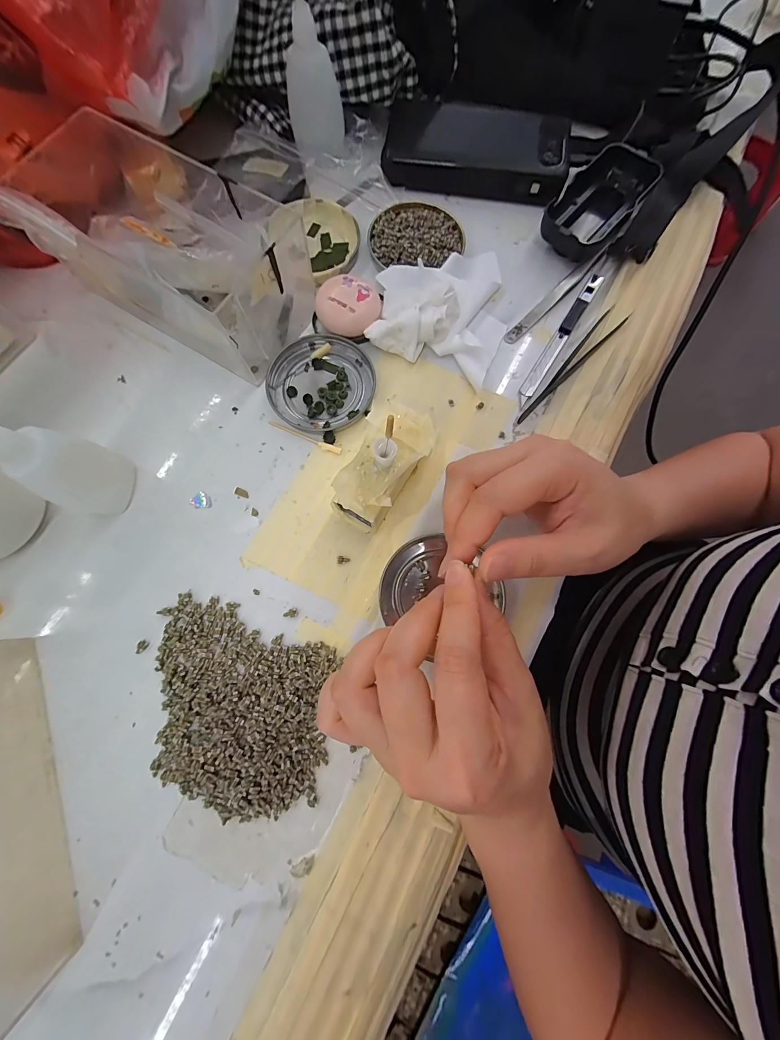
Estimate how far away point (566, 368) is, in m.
0.260
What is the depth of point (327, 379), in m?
0.255
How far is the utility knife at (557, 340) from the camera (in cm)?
27.0
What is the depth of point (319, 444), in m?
0.250
